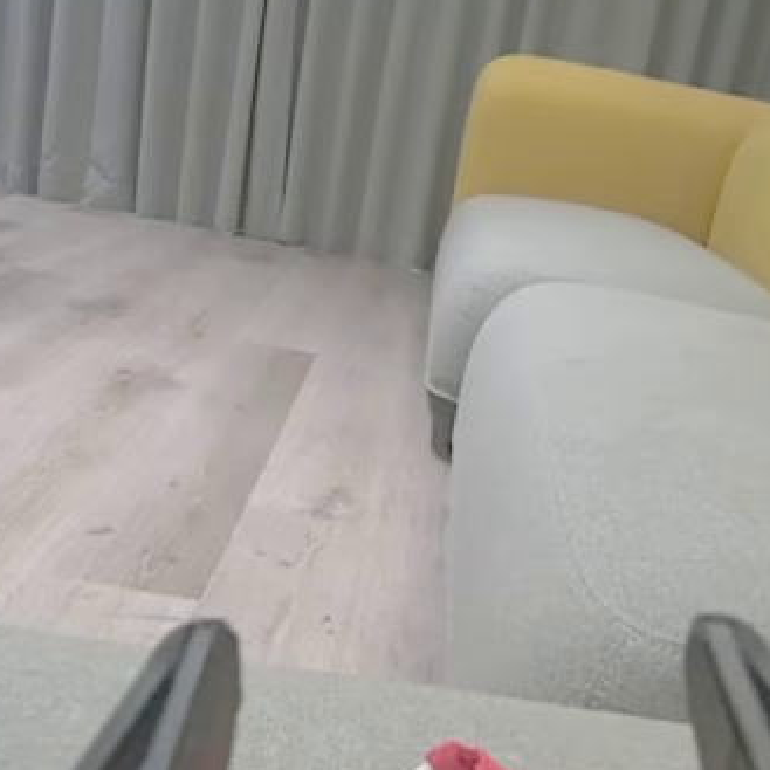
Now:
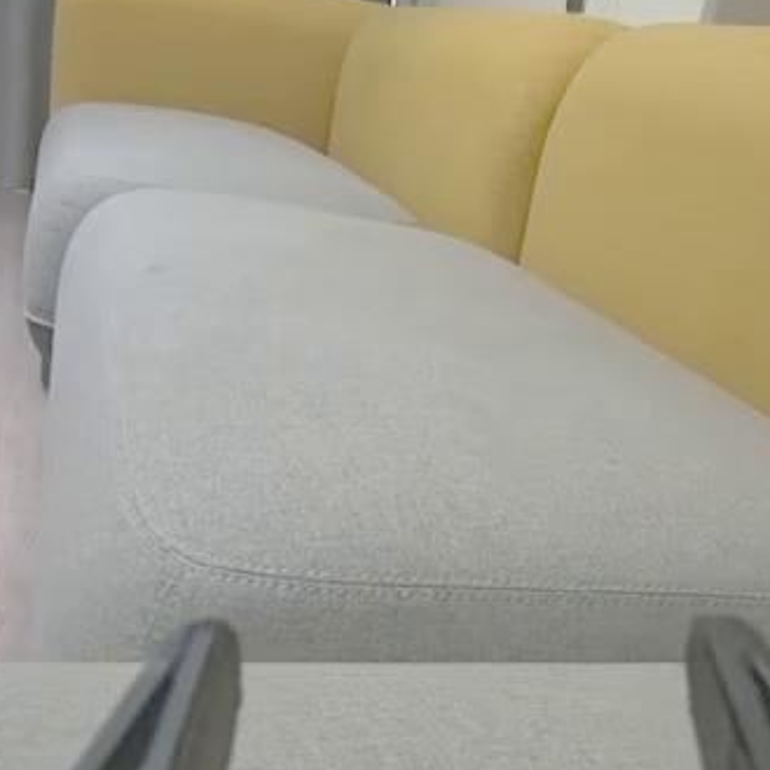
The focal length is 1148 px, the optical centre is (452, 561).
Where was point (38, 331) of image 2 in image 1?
[438, 402]
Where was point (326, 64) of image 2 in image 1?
[714, 163]
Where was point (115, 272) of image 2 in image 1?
[538, 361]
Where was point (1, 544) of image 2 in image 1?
[398, 591]
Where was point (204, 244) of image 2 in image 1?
[618, 339]
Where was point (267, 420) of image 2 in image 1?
[697, 511]
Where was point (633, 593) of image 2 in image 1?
out of view
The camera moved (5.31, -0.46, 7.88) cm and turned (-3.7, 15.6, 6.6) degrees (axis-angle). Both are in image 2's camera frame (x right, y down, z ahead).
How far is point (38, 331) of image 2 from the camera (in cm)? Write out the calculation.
In image 1: (438, 402)
Lens distortion: small
With the camera's turn undone = (438, 402) rotated by (3.7, -15.6, -6.6) degrees = (91, 338)
Parallax in x = 91 - 38 = 53 px
Pixels from centre = 91 - 452 = -361 px
Depth = (focal length × move right - pixels from centre × move ahead) / parallax = (1148 × 5.31 - (-361) × 7.88) / 53 = (6095.88 - (-2844.68)) / 53 = 8940.56 / 53 = 168.7 cm
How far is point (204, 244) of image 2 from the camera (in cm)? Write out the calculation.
In image 1: (618, 339)
Lens distortion: small
With the camera's turn undone = (618, 339) rotated by (3.7, -15.6, -6.6) degrees = (273, 261)
Parallax in x = 273 - 204 = 69 px
Pixels from centre = 273 - 452 = -179 px
Depth = (focal length × move right - pixels from centre × move ahead) / parallax = (1148 × 5.31 - (-179) × 7.88) / 69 = (6095.88 - (-1410.52)) / 69 = 7506.4 / 69 = 108.8 cm
